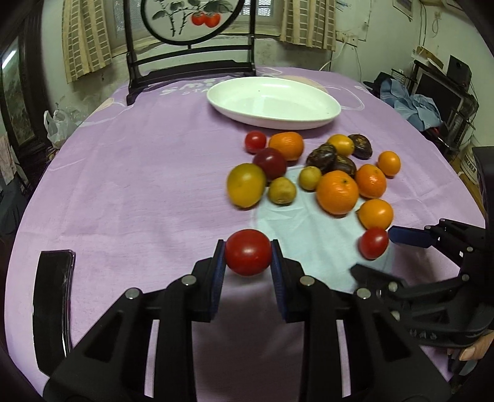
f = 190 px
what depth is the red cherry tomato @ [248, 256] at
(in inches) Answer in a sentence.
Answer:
The red cherry tomato @ [248, 256] has a depth from the camera of 3.9 in.
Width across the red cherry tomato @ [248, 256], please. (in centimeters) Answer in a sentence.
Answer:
Measured across, the red cherry tomato @ [248, 256] comes to 2.6 cm.
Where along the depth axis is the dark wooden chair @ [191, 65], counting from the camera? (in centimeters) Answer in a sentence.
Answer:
From the viewpoint of this photo, the dark wooden chair @ [191, 65] is 42.6 cm away.
